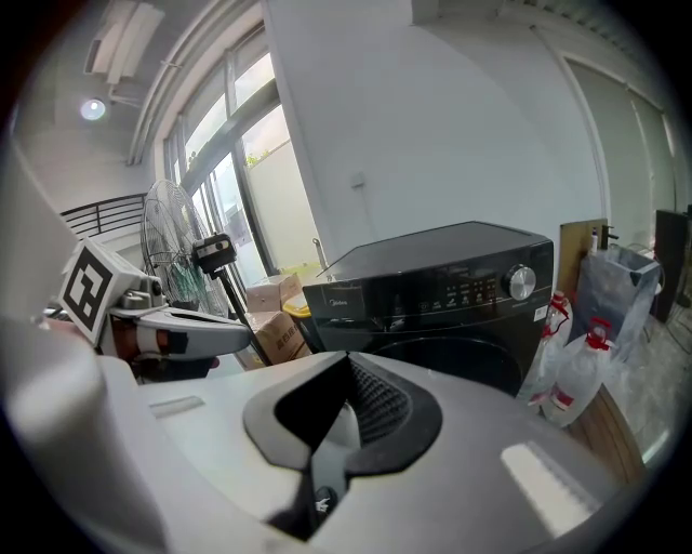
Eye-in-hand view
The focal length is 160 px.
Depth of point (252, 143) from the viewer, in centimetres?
~137.5cm.

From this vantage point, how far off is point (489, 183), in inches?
~27.3in.

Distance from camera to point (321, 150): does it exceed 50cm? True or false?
True.

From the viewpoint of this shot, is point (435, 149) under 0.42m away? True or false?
False.

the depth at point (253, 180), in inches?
~60.1in.

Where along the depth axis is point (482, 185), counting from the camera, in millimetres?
~712mm.

